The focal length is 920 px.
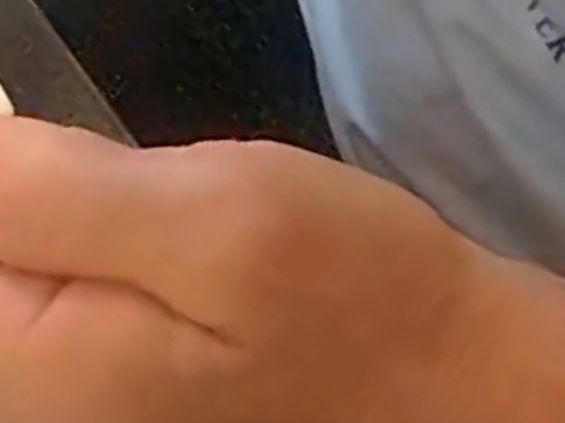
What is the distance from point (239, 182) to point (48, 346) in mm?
36

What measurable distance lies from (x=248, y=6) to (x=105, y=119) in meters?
0.60

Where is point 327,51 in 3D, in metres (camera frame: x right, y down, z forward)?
(0.017, -0.061, 0.352)

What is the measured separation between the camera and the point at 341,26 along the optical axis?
1.111 ft

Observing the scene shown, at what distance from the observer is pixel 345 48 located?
33.6 centimetres

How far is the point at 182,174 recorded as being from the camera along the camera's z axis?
0.14m

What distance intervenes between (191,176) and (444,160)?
0.563ft

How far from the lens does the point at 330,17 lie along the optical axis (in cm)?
34.9

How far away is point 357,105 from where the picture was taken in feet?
1.09

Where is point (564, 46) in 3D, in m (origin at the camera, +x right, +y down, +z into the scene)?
(0.081, -0.047, 0.266)

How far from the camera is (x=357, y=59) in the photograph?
0.33 m

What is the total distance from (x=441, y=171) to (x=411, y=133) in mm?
17

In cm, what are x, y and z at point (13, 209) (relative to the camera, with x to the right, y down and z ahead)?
(-4.0, 0.0, 13.7)

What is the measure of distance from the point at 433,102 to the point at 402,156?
2.4cm

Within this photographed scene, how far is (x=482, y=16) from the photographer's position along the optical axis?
27.9 cm

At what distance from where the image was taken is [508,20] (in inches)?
10.84

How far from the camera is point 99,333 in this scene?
13.1cm
